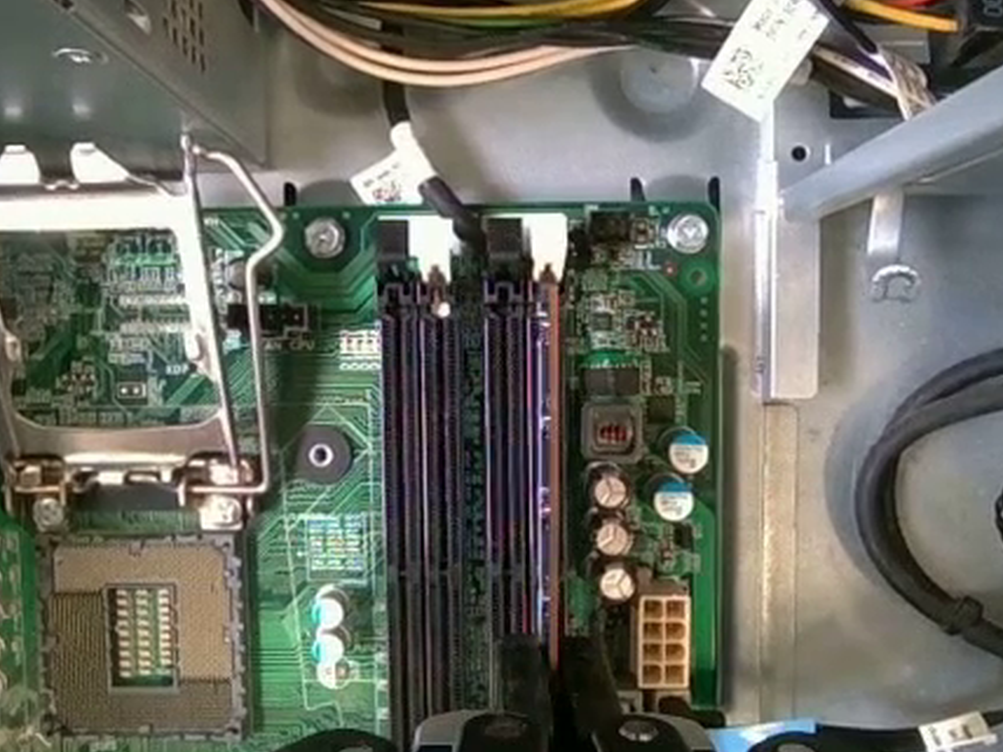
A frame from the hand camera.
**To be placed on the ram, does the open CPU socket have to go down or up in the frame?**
Up

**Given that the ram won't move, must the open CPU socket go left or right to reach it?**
Right

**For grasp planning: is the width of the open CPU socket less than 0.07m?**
Yes

